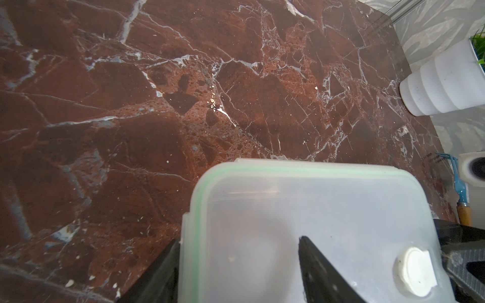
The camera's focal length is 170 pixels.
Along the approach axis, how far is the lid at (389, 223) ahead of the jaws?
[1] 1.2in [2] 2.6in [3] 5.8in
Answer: 1
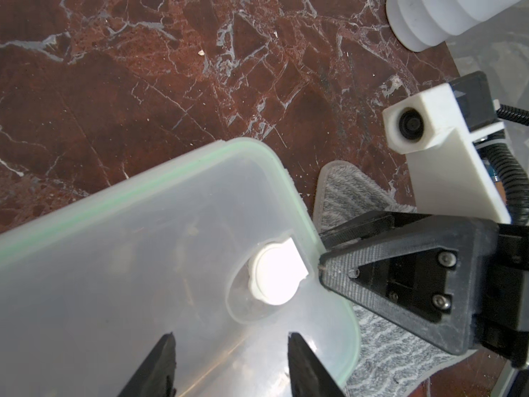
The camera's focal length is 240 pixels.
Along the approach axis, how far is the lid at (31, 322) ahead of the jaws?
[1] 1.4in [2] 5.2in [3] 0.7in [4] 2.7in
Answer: 1
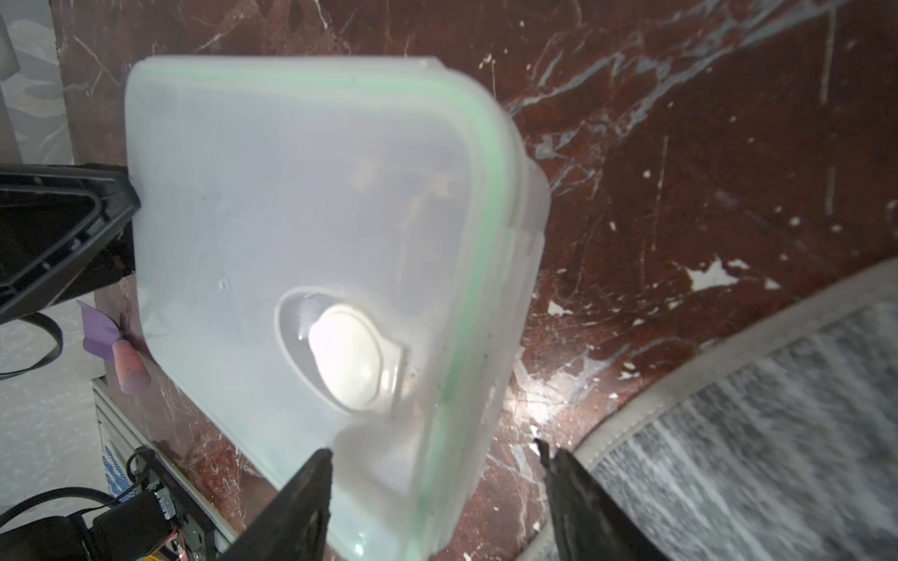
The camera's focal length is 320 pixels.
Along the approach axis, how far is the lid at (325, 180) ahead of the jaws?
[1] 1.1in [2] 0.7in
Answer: 1
